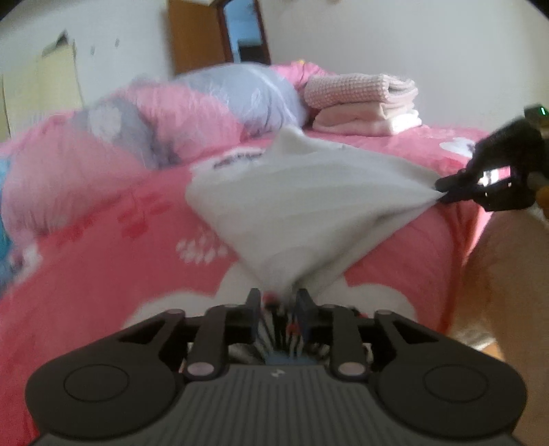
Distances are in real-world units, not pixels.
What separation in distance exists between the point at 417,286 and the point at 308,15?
2.039 m

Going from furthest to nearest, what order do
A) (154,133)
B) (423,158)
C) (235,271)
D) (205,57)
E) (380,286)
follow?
(205,57), (154,133), (423,158), (235,271), (380,286)

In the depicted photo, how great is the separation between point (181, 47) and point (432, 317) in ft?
8.593

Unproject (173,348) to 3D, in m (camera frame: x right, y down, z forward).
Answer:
(-0.034, 0.038, 0.074)

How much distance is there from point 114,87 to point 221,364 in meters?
2.667

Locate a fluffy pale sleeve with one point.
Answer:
(508, 274)

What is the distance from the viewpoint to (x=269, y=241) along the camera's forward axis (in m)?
0.206

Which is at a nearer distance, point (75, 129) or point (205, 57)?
point (75, 129)

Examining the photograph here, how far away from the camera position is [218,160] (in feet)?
2.068

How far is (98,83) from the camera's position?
163.5cm

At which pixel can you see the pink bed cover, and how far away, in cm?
(103, 268), 26.3 cm

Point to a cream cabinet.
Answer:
[42, 85]

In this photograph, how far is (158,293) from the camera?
204mm

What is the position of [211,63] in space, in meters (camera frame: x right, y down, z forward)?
(-0.647, -1.706, 2.093)

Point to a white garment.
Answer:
(301,198)

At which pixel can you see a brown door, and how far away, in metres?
(192, 34), 1.810 metres

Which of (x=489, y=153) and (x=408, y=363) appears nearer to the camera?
(x=408, y=363)

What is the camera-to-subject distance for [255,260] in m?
0.203

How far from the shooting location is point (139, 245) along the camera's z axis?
29.9cm

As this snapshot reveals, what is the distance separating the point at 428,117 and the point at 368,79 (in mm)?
985

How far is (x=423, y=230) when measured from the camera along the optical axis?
0.746 ft

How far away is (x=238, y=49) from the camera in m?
2.258
